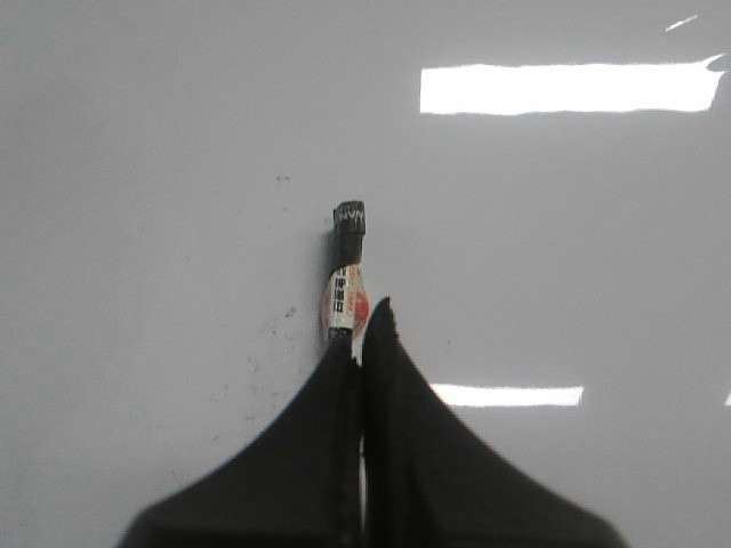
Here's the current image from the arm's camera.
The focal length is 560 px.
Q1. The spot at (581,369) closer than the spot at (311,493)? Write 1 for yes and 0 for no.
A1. 0

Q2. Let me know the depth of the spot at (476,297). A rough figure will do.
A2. 36 cm

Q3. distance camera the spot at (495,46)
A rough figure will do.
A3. 42 cm

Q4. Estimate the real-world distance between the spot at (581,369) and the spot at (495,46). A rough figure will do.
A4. 24 cm

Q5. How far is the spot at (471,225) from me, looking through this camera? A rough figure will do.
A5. 38 cm

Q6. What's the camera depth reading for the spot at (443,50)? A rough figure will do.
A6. 41 cm

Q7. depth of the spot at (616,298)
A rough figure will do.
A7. 36 cm

